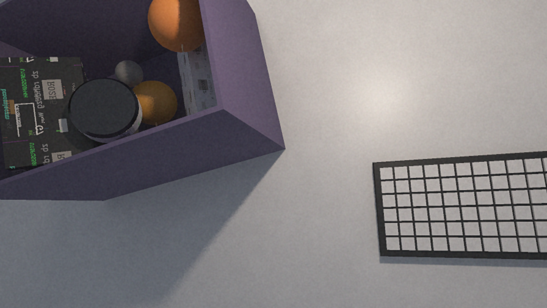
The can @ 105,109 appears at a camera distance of 40 cm.
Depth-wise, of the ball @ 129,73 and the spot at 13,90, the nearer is the spot at 13,90.
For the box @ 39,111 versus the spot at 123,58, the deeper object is the spot at 123,58.
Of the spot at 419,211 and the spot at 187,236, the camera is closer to the spot at 419,211.
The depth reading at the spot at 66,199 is 51 cm.
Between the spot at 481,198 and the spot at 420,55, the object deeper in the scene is the spot at 420,55.
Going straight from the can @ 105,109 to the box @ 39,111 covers 9 cm.
